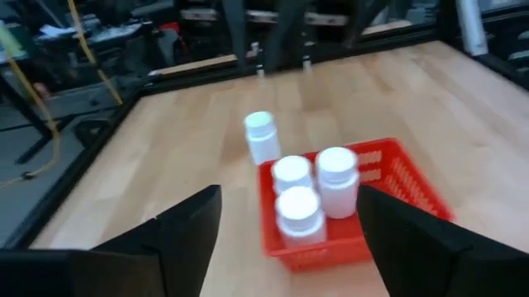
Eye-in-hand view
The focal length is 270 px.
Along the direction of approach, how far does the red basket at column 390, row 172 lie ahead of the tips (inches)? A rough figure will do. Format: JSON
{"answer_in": 7}
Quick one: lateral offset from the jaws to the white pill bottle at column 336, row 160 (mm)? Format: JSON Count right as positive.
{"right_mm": 55}
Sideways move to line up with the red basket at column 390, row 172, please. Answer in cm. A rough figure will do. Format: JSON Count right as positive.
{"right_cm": 12}
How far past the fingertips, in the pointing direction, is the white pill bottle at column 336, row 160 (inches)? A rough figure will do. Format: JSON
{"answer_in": 5}
